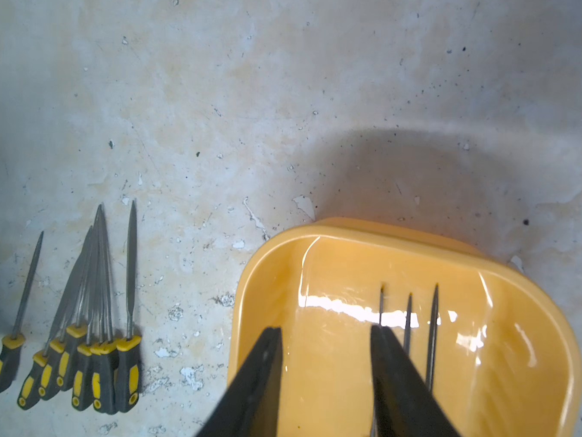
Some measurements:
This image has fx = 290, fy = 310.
To be aimed dead at the black-and-yellow handle at pixel <5, 369>, I should move in my camera view down.
The camera depth at the black-and-yellow handle at pixel <5, 369> is 29.6 cm.
The black-and-yellow handle at pixel <5, 369> lies to the gripper's left.
